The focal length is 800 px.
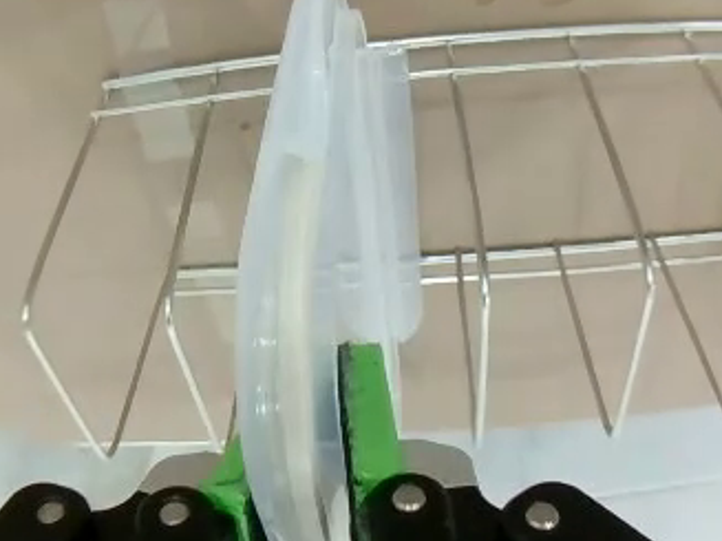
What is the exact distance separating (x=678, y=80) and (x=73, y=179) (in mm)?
215

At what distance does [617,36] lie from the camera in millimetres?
236

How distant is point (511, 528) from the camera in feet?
0.330

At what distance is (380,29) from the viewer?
238 millimetres

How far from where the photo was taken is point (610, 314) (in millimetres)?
322

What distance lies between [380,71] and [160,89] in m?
0.074

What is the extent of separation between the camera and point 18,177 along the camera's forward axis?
284 mm

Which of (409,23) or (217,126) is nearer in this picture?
(409,23)

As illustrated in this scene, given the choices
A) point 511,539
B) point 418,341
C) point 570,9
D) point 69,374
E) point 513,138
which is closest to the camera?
point 511,539

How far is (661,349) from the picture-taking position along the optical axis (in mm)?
337

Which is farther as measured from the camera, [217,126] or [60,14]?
[217,126]

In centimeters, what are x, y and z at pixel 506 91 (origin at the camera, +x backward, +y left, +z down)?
(-25.1, -4.7, -5.7)

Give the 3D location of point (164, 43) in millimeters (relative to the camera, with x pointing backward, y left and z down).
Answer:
(-243, 63, -72)

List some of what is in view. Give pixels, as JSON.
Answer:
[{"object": "clear lid", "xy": [308, 193]}]

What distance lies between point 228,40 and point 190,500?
0.563 feet

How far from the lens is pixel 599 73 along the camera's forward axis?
245mm

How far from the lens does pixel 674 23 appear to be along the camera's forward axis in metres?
0.230

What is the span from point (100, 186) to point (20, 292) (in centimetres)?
7.8
